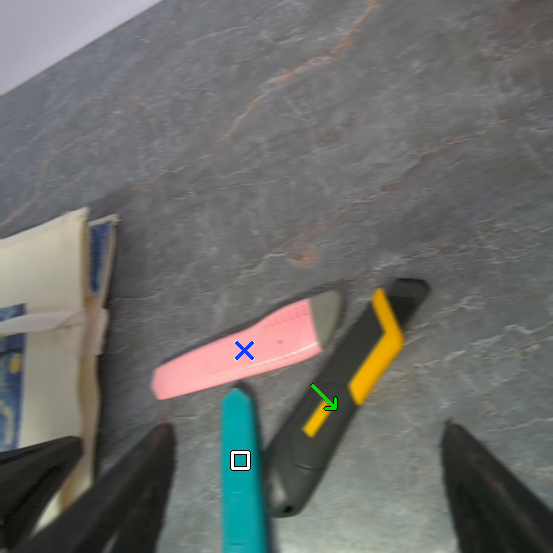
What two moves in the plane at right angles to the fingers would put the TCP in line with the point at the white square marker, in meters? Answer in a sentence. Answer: It needs 0.042 m to the left and 0.101 m down.
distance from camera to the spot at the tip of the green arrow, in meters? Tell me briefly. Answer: Somewhere near 0.177 m.
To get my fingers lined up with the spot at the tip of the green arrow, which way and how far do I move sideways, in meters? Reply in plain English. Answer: 0.016 m to the right to line up with the spot at the tip of the green arrow.
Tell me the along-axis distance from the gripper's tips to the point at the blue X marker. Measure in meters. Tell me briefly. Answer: Approx. 0.102 m.
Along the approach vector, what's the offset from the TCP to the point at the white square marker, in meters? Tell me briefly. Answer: Something like 0.063 m.
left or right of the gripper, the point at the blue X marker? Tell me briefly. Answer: Hmm, left.
